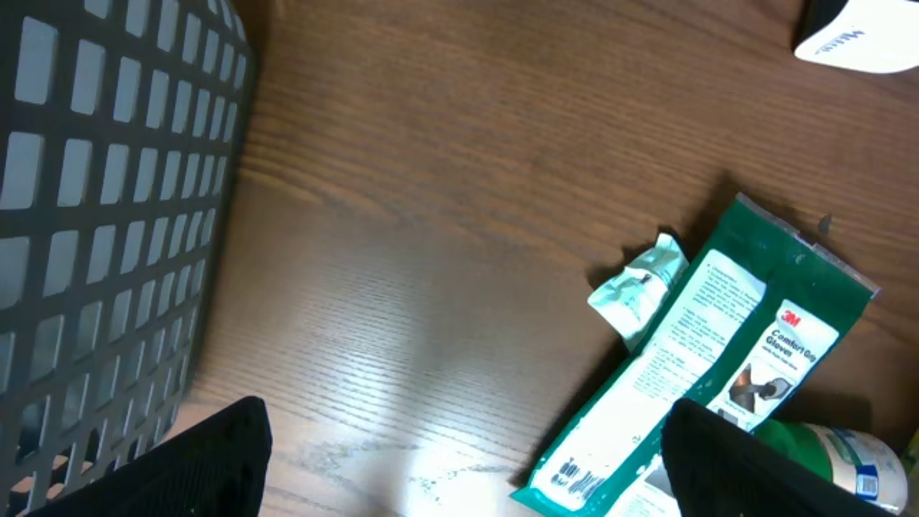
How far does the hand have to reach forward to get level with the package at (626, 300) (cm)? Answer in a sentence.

The gripper's remaining advance to be level with the package at (626, 300) is 23.5 centimeters.

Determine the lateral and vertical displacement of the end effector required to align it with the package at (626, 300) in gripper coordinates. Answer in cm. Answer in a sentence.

The alignment correction needed for the package at (626, 300) in the gripper's frame is 12.7 centimeters right and 11.3 centimeters down.

